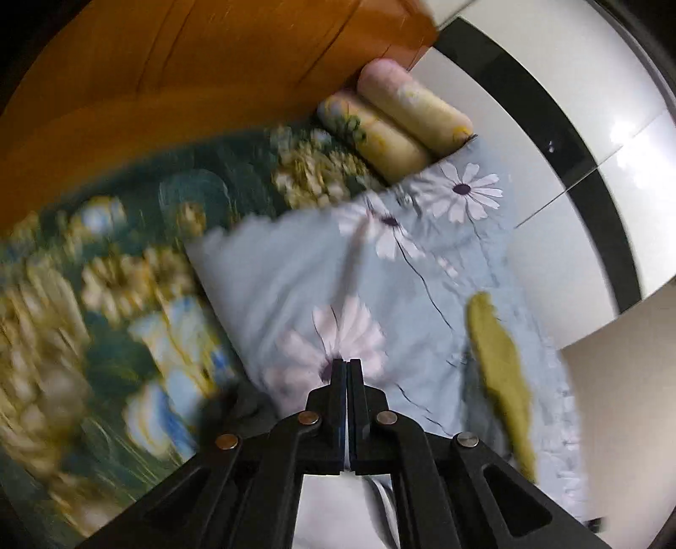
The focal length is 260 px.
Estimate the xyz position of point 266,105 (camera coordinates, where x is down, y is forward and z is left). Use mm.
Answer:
(-444, 474, 175)

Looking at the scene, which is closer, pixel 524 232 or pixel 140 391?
pixel 140 391

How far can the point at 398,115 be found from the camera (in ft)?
1.899

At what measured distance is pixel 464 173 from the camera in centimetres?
53.4

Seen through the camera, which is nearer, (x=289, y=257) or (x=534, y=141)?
(x=289, y=257)

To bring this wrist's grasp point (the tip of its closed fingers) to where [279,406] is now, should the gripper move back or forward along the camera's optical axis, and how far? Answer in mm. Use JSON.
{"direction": "forward", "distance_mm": 134}

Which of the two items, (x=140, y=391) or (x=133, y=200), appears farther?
(x=133, y=200)

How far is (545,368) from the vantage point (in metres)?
0.801

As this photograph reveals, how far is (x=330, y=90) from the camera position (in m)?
0.573

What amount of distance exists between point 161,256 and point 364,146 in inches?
23.66

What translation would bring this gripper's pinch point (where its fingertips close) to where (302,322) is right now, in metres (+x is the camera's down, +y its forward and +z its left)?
(-0.003, 0.160, 0.043)

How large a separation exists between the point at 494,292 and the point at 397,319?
1.893 feet

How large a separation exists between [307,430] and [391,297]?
327 mm

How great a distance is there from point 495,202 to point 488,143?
0.778 metres

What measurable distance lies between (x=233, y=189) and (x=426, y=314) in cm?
39.3

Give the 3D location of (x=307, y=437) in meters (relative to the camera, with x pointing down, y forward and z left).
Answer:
(0.042, 0.068, 0.010)

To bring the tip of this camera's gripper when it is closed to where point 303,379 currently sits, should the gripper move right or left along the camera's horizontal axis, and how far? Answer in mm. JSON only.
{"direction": "left", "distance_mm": 41}

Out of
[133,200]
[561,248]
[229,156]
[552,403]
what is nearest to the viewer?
[133,200]

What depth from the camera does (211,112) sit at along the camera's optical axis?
368 mm

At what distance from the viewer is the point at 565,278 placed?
1.159m

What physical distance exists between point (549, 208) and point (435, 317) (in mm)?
1248

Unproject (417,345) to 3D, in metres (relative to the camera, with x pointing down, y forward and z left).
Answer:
(0.078, 0.377, -0.115)

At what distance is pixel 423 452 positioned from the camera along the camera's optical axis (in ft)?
0.186

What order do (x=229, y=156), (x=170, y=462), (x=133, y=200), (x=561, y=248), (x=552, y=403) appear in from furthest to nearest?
(x=561, y=248) → (x=552, y=403) → (x=229, y=156) → (x=133, y=200) → (x=170, y=462)

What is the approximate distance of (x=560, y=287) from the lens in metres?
1.204

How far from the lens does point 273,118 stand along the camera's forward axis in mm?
535

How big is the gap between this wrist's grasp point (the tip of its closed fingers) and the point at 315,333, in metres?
0.165
